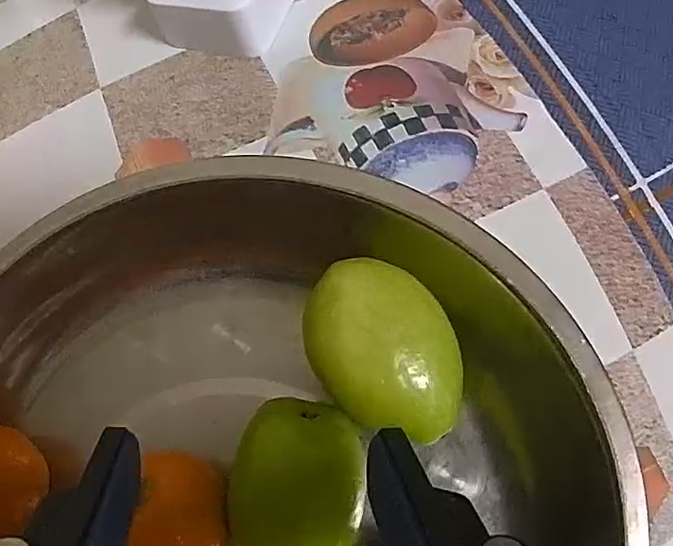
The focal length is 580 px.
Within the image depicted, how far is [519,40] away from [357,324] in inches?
5.74

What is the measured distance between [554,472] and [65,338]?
0.533ft

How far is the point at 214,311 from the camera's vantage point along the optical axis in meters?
0.19

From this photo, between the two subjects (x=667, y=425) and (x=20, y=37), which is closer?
(x=667, y=425)

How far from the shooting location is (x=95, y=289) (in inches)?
7.15

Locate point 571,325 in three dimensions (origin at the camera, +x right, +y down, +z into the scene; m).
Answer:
(0.063, 0.013, 0.145)

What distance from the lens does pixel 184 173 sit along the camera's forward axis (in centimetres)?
17.0

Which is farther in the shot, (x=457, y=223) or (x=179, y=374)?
(x=179, y=374)

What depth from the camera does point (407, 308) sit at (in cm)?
14.9

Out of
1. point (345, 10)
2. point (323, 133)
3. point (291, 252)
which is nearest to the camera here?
point (291, 252)

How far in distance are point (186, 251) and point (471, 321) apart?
9.2cm

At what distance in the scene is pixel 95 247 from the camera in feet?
0.57

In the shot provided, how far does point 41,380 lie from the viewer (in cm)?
18.1

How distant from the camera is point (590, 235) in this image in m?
0.19

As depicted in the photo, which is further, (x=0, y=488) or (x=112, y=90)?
(x=112, y=90)

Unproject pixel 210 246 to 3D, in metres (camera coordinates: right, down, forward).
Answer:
(-0.040, -0.009, 0.183)

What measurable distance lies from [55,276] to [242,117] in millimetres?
92

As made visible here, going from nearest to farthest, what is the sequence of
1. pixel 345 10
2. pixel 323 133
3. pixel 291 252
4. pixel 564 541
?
pixel 564 541, pixel 291 252, pixel 323 133, pixel 345 10

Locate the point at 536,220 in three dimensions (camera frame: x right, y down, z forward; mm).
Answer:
(69, -18, 189)

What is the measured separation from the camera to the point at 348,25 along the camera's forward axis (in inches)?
8.85

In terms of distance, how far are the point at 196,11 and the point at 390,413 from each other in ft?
0.53

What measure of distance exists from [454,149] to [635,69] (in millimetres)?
93

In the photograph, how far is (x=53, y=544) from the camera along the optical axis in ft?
0.25
